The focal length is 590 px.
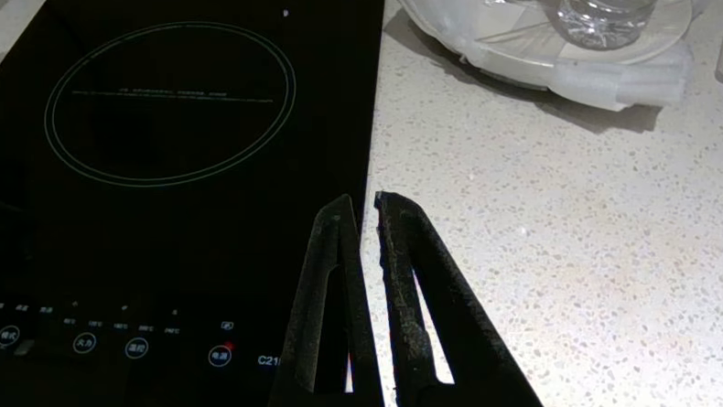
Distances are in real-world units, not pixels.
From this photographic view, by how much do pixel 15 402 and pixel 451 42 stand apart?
0.360m

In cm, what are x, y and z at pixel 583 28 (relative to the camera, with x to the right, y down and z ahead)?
(15.7, -12.5, 43.9)

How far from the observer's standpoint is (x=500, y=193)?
39.1 centimetres

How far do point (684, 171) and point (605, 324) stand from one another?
0.460 feet

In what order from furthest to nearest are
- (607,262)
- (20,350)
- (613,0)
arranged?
1. (613,0)
2. (607,262)
3. (20,350)

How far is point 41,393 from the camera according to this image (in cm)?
29.1

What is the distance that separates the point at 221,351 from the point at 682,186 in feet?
1.015

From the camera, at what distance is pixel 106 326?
31.6 cm

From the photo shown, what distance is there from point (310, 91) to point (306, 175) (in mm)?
86

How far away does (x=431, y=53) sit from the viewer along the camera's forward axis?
1.585 ft

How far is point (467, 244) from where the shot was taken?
0.364 metres

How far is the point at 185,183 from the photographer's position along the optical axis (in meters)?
0.384

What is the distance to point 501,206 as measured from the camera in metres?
0.384

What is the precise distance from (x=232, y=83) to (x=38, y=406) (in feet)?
0.860

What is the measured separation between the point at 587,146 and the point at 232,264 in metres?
0.255

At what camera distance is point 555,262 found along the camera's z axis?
1.170 ft

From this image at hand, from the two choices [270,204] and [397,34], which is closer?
[270,204]

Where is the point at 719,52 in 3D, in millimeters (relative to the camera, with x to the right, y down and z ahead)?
(280, -118, 485)

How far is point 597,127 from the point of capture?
17.00 inches

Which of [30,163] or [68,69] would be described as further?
[68,69]

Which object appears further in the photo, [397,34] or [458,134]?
[397,34]

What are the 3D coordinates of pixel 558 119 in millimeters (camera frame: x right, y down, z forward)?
(140, -60, 437)

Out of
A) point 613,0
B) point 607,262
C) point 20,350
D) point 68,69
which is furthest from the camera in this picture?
point 68,69
